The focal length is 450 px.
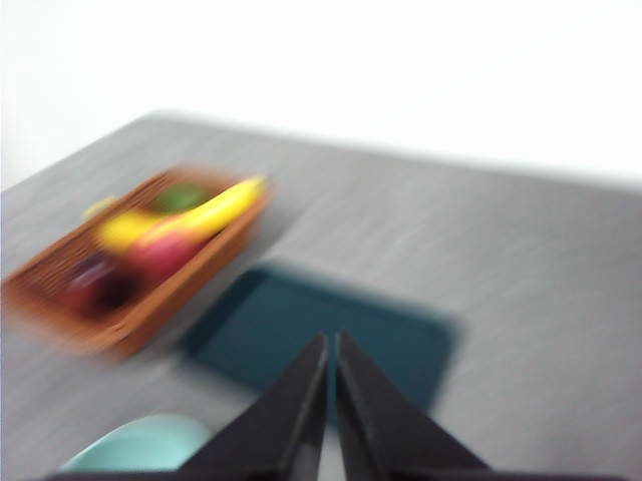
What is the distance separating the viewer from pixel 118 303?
20.37 inches

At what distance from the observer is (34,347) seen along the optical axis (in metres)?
0.497

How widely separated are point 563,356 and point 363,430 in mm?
433

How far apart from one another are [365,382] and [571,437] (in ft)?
1.216

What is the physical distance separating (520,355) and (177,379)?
33.9cm

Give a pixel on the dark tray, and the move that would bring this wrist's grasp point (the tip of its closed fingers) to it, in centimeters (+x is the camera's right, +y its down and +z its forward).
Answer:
(301, 319), offset (-3.1, 5.9, 37.4)

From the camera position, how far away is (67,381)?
45.8 centimetres

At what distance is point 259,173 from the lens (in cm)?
76.6

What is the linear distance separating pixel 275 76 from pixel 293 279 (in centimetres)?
44.6

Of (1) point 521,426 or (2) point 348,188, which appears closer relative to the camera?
(1) point 521,426

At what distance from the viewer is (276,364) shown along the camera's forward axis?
1.483 ft

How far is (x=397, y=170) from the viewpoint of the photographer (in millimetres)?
739

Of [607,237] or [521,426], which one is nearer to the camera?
[521,426]

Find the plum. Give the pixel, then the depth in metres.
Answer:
(105, 286), 0.502 metres

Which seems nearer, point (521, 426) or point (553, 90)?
point (521, 426)

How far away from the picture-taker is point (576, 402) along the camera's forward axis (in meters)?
0.402

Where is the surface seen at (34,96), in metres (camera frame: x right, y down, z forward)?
(-0.627, -0.305, 0.967)

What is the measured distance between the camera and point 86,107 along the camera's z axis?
1003mm

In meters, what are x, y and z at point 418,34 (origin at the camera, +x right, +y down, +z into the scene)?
(0.133, -0.303, 0.670)
